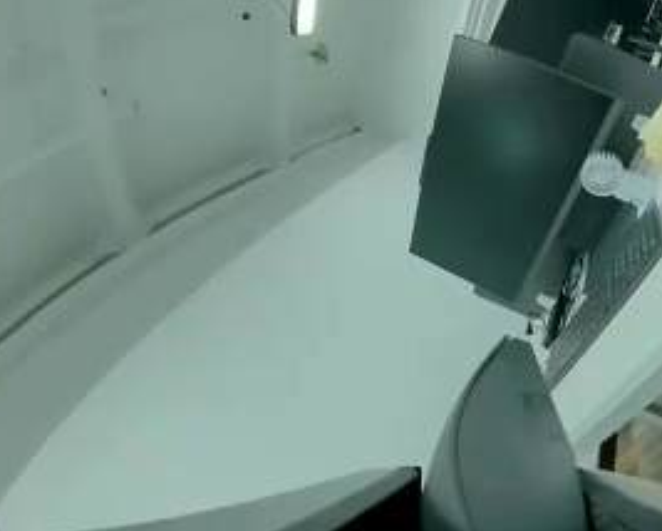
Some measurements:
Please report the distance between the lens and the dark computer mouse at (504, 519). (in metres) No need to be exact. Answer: Roughly 0.07 metres
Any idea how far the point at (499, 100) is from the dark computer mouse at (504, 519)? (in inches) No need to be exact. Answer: Roughly 26 inches
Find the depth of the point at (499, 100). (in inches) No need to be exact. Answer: Roughly 23 inches
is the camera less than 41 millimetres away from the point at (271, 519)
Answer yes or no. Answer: No
